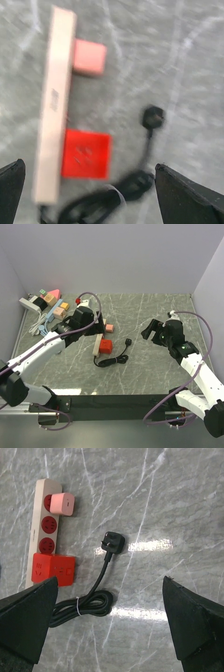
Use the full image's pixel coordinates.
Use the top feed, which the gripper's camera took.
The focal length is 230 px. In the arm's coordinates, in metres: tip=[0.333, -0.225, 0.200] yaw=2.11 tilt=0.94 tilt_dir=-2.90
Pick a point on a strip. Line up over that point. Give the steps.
Strip: at (53, 104)
Going straight down, the gripper lands at: (53, 154)
Offset right in the picture ≈ -0.002 m
Offset up in the picture ≈ 0.062 m
Picture right, in the arm's axes = (cos(yaw), sin(yaw)) = (cos(2.11), sin(2.11)) = (-0.513, 0.858)
Picture up, in the arm's axes = (-sin(yaw), cos(yaw)) = (-0.858, -0.513)
Move = offset right * picture right + offset up * picture up = -0.002 * (-0.513, 0.858) + 0.062 * (-0.858, -0.513) = (-0.052, -0.034) m
Target = tip + move = (0.333, -0.225) + (-0.052, -0.034) = (0.281, -0.259) m
Length of the move = sqrt((-0.052)^2 + (-0.034)^2) = 0.062 m
Lined up to begin with (within 0.02 m)? 0.062 >= 0.02, so no
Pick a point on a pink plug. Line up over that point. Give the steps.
Pink plug: at (89, 57)
Going straight down, the gripper lands at: (53, 154)
Offset right in the picture ≈ 0.049 m
Offset up in the picture ≈ 0.130 m
Picture right, in the arm's axes = (cos(yaw), sin(yaw)) = (cos(2.11), sin(2.11)) = (-0.513, 0.858)
Picture up, in the arm's axes = (-sin(yaw), cos(yaw)) = (-0.858, -0.513)
Move = offset right * picture right + offset up * picture up = 0.049 * (-0.513, 0.858) + 0.130 * (-0.858, -0.513) = (-0.137, -0.025) m
Target = tip + move = (0.333, -0.225) + (-0.137, -0.025) = (0.196, -0.250) m
Length of the move = sqrt((-0.137)^2 + (-0.025)^2) = 0.139 m
Lined up to begin with (within 0.02 m)? 0.139 >= 0.02, so no
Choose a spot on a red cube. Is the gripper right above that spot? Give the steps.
Red cube: at (85, 154)
Going straight down, the gripper lands at: (53, 154)
Offset right in the picture ≈ 0.037 m
Offset up in the picture ≈ 0.001 m
Picture right, in the arm's axes = (cos(yaw), sin(yaw)) = (cos(2.11), sin(2.11)) = (-0.513, 0.858)
Picture up, in the arm's axes = (-sin(yaw), cos(yaw)) = (-0.858, -0.513)
Move = offset right * picture right + offset up * picture up = 0.037 * (-0.513, 0.858) + 0.001 * (-0.858, -0.513) = (-0.020, 0.031) m
Target = tip + move = (0.333, -0.225) + (-0.020, 0.031) = (0.313, -0.194) m
Length of the move = sqrt((-0.020)^2 + 0.031^2) = 0.037 m
Lined up (within 0.02 m)? 0.037 >= 0.02, so no
